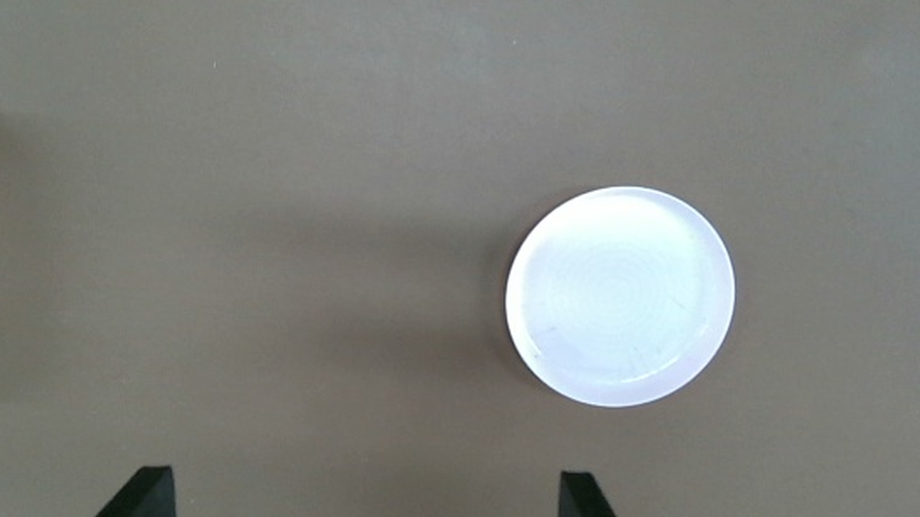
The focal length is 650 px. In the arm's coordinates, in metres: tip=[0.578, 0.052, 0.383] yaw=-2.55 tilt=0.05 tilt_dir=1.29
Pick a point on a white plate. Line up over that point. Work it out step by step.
White plate: at (620, 293)
Where the gripper would land: (418, 251)
Gap right in the picture ~ 0.168 m
Gap up in the picture ~ -0.037 m
Picture right, in the arm's axes = (cos(yaw), sin(yaw)) = (cos(-2.55), sin(-2.55)) = (-0.830, -0.558)
Picture up, in the arm's axes = (-sin(yaw), cos(yaw)) = (0.558, -0.830)
Move = gap right * picture right + gap up * picture up = 0.168 * (-0.830, -0.558) + (-0.037) * (0.558, -0.830) = (-0.160, -0.063) m
Target = tip + move = (0.578, 0.052) + (-0.160, -0.063) = (0.418, -0.011) m
Length of the move = sqrt((-0.160)**2 + (-0.063)**2) = 0.172 m
Lined up already (within 0.02 m)? 0.172 >= 0.02, so no
